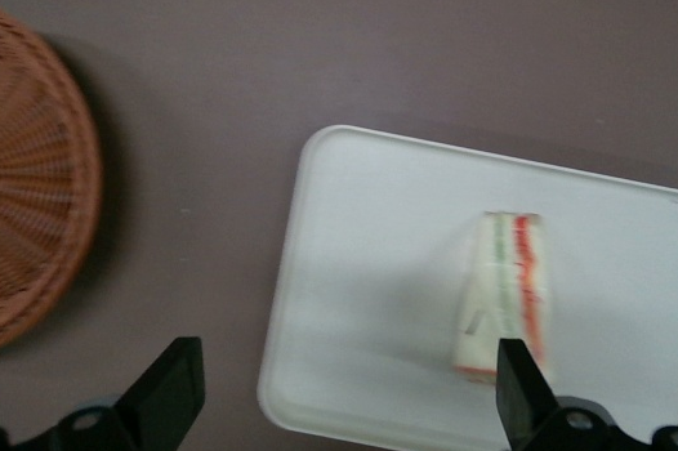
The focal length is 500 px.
Operator: How far must I push the gripper forward so the fingertips line up with the round wicker basket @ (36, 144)?
A: 43.7 centimeters B: 27.1 centimeters C: 70.3 centimeters
Robot: B
Operator: What translation, sideways and vertical only, points the jaws at the round wicker basket?
A: 28.8 centimeters right / 4.2 centimeters down B: 28.8 centimeters right / 4.2 centimeters up C: 28.8 centimeters left / 4.2 centimeters down D: 28.8 centimeters left / 4.2 centimeters up
Robot: D
